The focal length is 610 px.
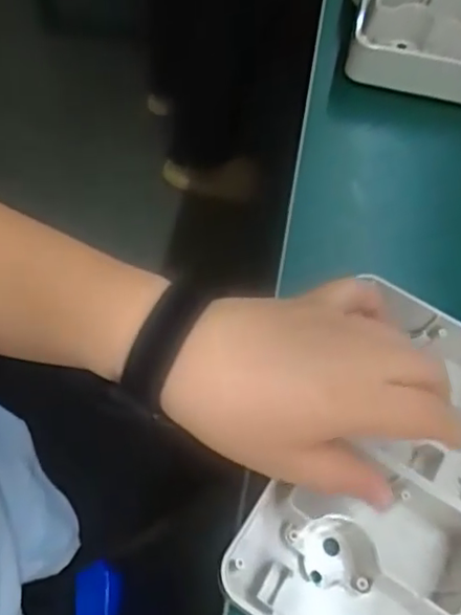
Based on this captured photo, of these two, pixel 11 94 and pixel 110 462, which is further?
pixel 11 94

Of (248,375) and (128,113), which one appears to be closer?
(248,375)

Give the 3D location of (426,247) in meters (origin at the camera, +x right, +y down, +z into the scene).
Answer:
(0.141, -0.045, 0.463)

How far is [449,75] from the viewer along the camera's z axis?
0.50m

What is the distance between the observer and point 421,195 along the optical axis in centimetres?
48.5

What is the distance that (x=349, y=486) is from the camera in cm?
31.4

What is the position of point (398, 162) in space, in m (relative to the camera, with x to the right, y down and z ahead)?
(0.132, -0.116, 0.498)

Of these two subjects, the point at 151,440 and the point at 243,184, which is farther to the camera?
the point at 243,184

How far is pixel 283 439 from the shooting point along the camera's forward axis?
0.28 metres

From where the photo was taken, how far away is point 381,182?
0.49 metres

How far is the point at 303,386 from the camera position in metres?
0.28

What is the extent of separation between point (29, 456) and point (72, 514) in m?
0.06

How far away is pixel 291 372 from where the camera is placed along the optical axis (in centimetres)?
28.2

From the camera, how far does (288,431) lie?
28.4cm

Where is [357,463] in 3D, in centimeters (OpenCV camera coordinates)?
(5.9, 7.4, 30.8)

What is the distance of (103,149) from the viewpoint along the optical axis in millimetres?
1508

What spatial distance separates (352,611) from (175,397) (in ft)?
0.49

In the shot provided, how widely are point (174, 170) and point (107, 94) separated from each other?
325mm

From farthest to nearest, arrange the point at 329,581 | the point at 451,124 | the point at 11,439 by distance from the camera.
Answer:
the point at 451,124 → the point at 11,439 → the point at 329,581

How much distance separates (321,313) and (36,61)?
1.33 meters

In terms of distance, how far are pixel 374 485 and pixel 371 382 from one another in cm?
6.4

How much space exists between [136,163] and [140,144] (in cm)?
5.2

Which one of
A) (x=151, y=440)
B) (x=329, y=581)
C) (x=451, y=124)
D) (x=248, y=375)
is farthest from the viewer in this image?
(x=151, y=440)
